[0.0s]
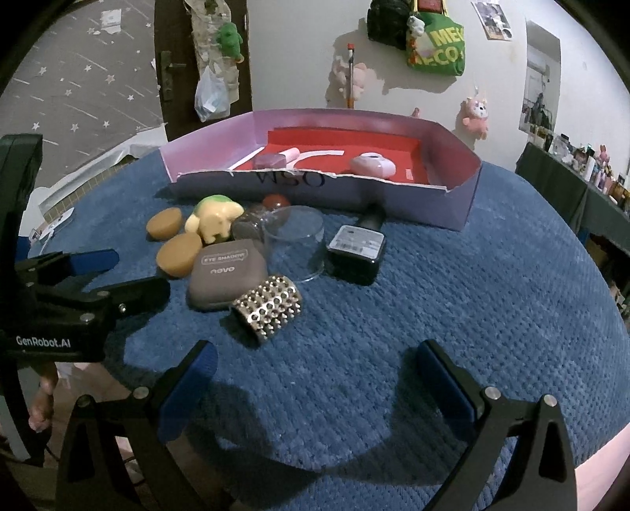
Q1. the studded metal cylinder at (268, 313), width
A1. 3 centimetres

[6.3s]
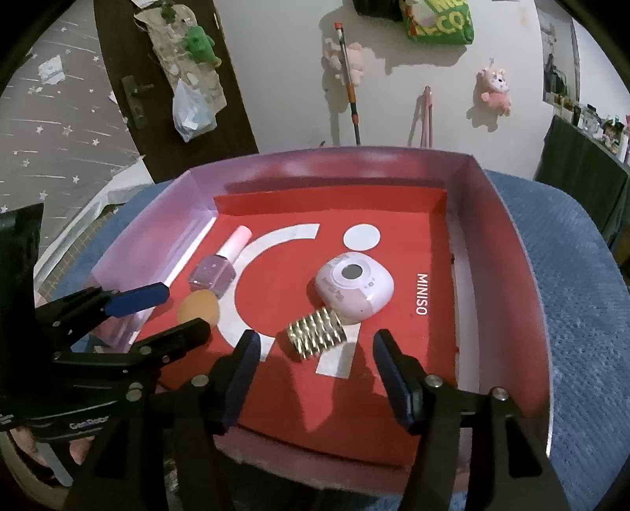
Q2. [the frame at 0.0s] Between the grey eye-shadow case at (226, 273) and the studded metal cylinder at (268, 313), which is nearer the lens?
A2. the studded metal cylinder

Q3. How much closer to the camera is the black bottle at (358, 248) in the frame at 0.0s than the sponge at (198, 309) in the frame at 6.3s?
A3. 3 centimetres

